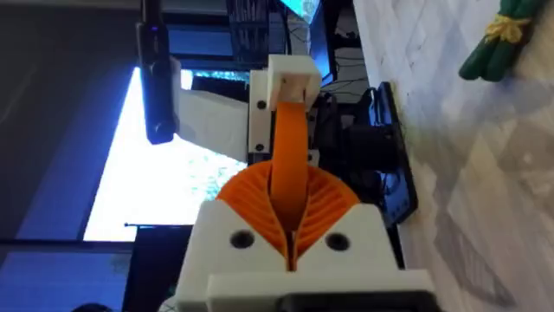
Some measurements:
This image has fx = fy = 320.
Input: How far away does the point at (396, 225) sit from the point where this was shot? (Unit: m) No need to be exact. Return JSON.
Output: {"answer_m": 0.42}
